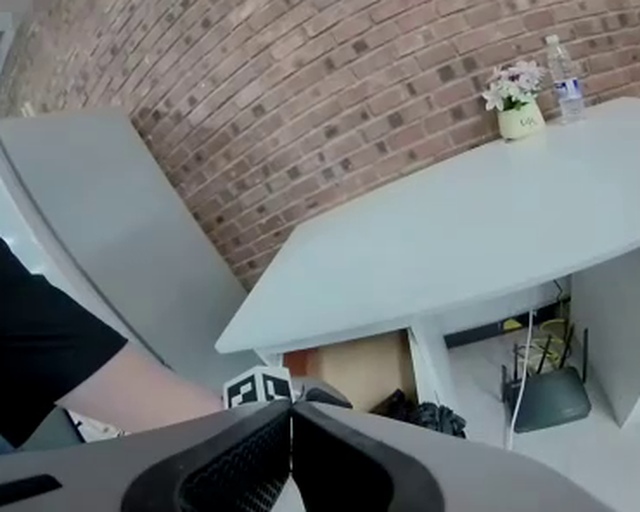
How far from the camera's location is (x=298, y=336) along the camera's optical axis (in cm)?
37.6

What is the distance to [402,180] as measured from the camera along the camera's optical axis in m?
0.791

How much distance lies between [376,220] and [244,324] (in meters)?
0.379

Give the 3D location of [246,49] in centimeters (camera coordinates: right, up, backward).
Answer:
(-21.2, 64.8, -68.4)

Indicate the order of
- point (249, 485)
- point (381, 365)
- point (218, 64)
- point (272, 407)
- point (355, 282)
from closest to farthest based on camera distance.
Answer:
point (249, 485) < point (272, 407) < point (355, 282) < point (381, 365) < point (218, 64)

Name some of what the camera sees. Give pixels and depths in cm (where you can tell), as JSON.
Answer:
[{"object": "small plant", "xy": [516, 99]}, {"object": "black stand", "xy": [547, 391]}, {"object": "drawer", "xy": [360, 369], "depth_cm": 52.1}, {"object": "bottle", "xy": [569, 97]}]

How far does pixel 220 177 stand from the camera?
35.79 inches

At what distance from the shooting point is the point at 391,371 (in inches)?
19.40

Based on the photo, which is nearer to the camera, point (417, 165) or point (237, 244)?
point (417, 165)

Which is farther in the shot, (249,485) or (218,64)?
(218,64)

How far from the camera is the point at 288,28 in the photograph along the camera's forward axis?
64.3cm

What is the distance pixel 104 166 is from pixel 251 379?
81.2 cm

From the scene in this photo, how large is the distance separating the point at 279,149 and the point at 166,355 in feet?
2.378

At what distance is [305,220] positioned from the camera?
0.939 meters

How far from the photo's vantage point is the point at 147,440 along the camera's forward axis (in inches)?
2.35

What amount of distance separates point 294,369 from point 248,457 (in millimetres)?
530

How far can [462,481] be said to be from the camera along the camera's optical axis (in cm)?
4.9

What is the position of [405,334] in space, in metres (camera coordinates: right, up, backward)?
(0.183, -0.164, -0.533)
